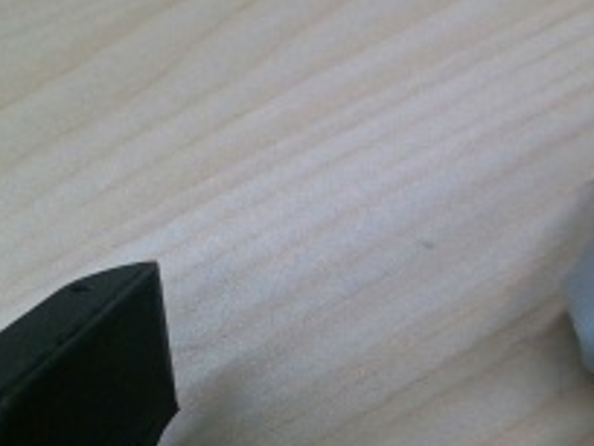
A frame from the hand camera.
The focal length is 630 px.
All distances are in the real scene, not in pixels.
How far is the spot at pixel column 508, row 199 located from the spot at pixel column 228, row 421? Roughly is fine. My estimate is 6 centimetres.
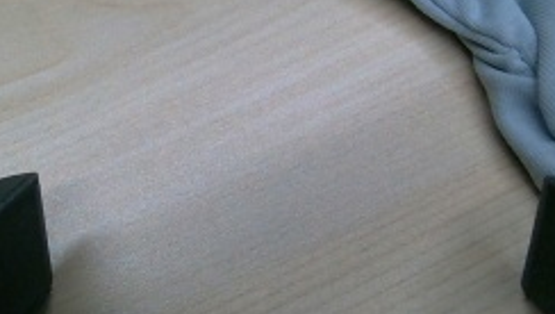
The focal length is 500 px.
How far is the spot at pixel column 28, row 158 located from the spot at pixel column 403, row 17? Roughly is fine. My estimate is 10 centimetres.
